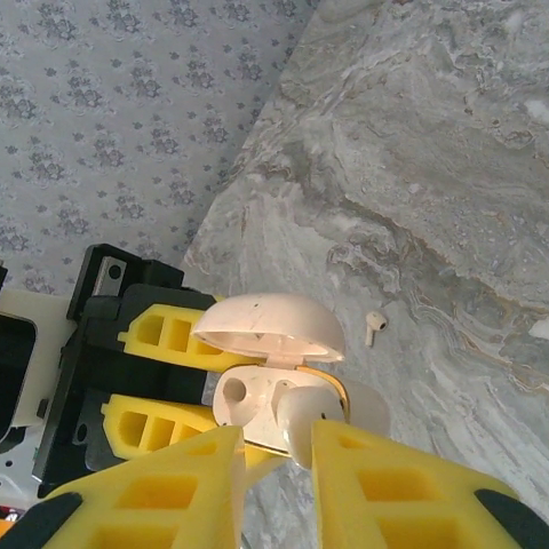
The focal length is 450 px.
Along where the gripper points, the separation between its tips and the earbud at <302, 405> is 2 centimetres.
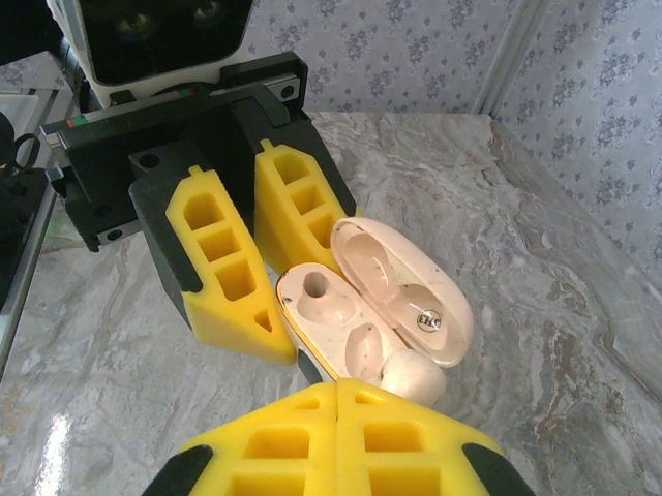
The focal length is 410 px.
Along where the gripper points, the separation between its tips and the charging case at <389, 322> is 3 centimetres.
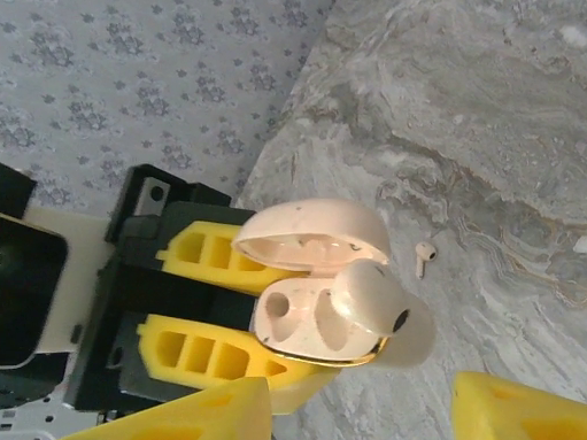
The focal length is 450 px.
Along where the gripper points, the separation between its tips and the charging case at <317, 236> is 4 centimetres.
